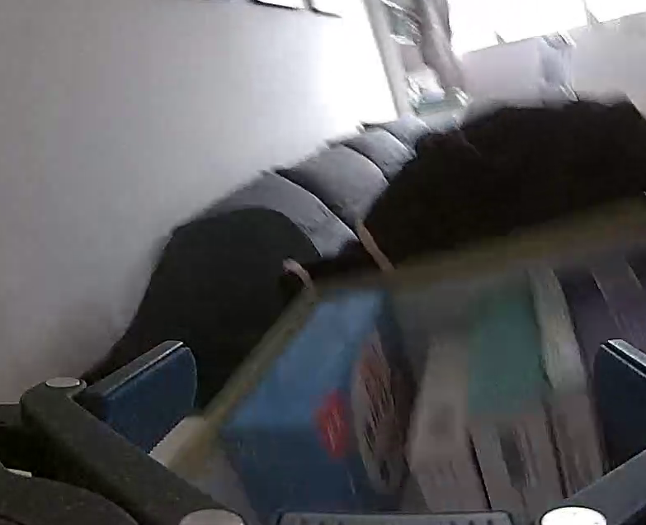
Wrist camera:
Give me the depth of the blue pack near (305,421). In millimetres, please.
Roughly 278 millimetres from the viewpoint.

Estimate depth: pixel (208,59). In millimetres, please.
Its depth is about 1816 millimetres.

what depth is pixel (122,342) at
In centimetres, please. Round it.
Roughly 121 centimetres from the viewpoint.

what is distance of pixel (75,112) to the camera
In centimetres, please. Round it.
124 centimetres.

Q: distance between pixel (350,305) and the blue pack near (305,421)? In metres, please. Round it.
My estimate is 0.14 metres.

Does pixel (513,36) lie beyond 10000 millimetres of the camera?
no

